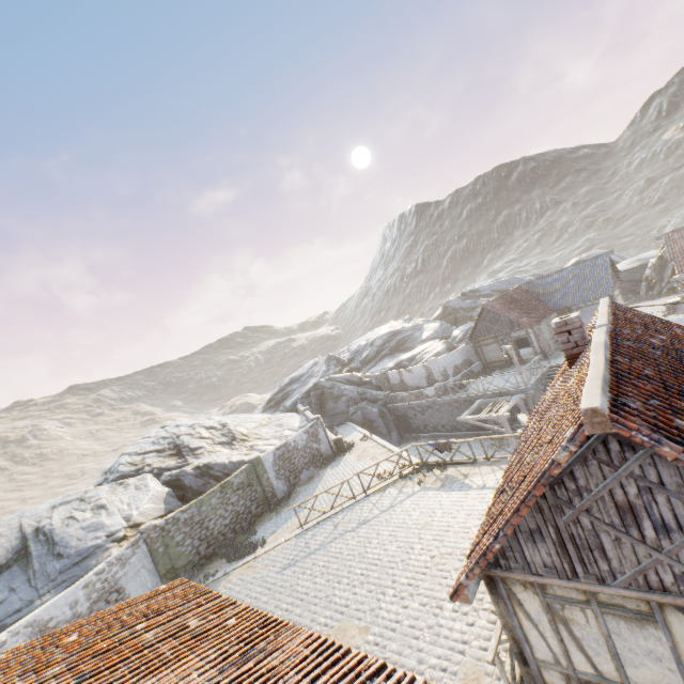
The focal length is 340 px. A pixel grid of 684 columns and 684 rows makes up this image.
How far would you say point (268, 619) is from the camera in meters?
7.05

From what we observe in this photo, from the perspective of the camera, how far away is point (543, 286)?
31.8 meters

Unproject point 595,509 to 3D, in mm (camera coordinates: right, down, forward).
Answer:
(3557, 2344, 4793)

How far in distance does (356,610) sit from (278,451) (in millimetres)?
12646

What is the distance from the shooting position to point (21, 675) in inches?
255

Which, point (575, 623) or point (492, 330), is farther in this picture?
point (492, 330)

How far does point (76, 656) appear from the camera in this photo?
6.82 m

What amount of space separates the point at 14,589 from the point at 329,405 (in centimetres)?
2447

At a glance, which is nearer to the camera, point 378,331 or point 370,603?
point 370,603

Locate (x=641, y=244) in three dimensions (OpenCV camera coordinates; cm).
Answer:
(5046, -1646, 5756)

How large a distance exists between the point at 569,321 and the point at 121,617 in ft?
41.4

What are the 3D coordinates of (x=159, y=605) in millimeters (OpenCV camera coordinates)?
(-4562, 6596, 8562)

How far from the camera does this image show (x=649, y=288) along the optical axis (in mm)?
33656

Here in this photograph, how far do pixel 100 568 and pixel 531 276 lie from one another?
54703 millimetres

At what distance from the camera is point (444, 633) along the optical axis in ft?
28.5

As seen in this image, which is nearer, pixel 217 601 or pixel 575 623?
pixel 575 623

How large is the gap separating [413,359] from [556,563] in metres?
34.0

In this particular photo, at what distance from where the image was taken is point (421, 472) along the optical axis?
17422 millimetres

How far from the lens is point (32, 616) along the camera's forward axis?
12195 millimetres

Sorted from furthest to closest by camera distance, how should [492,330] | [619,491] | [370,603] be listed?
[492,330] → [370,603] → [619,491]

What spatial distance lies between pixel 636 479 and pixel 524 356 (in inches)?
1169

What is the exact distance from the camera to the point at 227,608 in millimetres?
7848

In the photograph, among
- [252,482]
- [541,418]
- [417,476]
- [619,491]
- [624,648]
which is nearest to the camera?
[619,491]
